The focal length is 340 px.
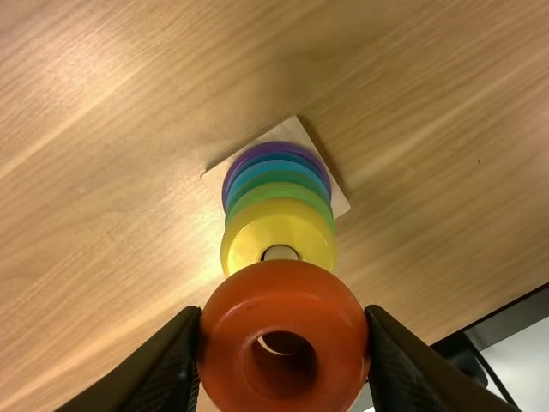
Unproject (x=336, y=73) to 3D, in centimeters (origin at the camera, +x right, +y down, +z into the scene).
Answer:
(4.4, -9.8, 25.0)

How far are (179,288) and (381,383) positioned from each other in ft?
0.813

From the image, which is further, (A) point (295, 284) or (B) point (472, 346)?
(B) point (472, 346)

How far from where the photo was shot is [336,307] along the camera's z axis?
0.079 m

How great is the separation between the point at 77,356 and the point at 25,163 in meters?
0.184

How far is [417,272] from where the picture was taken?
0.985ft

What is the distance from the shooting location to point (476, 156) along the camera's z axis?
0.272 meters

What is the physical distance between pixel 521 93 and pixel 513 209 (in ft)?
0.315

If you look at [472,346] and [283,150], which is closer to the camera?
[283,150]

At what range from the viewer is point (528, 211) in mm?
287

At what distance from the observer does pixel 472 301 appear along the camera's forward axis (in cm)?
31.1

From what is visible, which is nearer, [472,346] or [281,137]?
[281,137]

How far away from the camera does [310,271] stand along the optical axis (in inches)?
3.37

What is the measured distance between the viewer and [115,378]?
2.31 inches

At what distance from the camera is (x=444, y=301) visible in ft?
1.016

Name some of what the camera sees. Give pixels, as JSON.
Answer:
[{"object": "peg", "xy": [280, 252]}, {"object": "orange ring", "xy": [283, 278]}]

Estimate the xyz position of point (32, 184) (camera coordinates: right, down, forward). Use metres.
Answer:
(-0.197, -0.015, 0.267)

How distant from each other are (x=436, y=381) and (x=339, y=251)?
0.237 m
